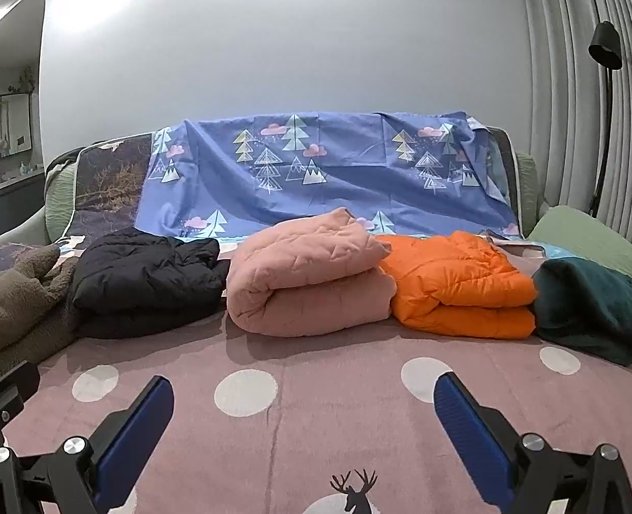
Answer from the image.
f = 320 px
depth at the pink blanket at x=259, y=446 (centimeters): 24.3
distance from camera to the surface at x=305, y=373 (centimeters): 33.5
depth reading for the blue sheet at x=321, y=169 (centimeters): 110.3
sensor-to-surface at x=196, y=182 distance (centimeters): 112.0
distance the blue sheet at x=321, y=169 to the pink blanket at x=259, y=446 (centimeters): 98.8
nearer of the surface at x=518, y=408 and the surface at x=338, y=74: surface at x=518, y=408
